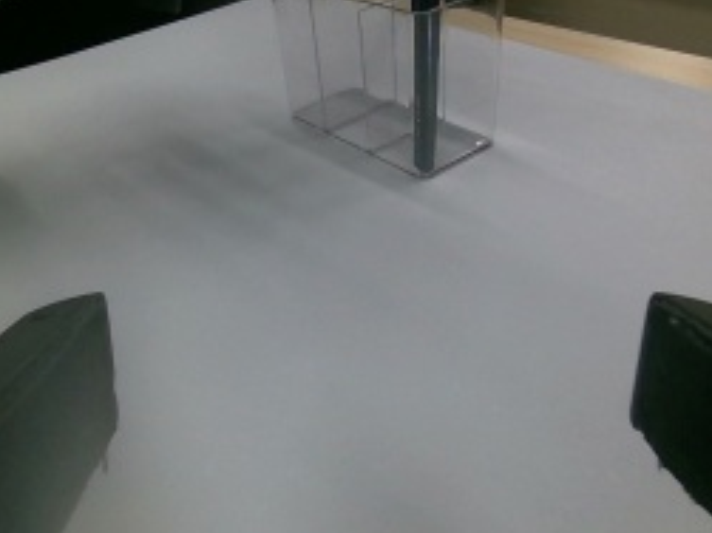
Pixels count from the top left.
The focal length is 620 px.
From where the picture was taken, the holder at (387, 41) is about 29.7 centimeters away.
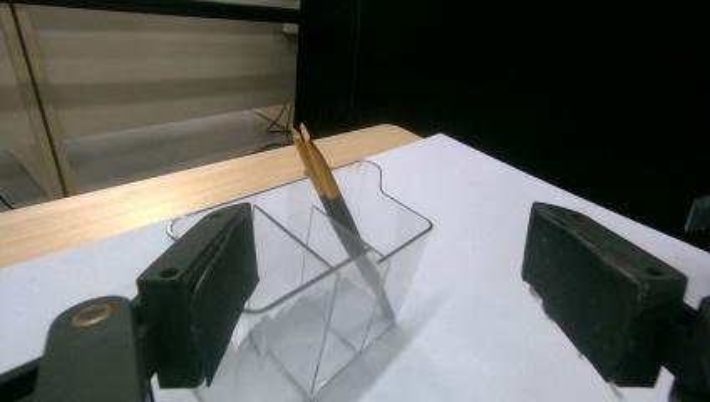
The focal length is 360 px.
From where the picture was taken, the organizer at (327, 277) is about 14.2 centimeters away.
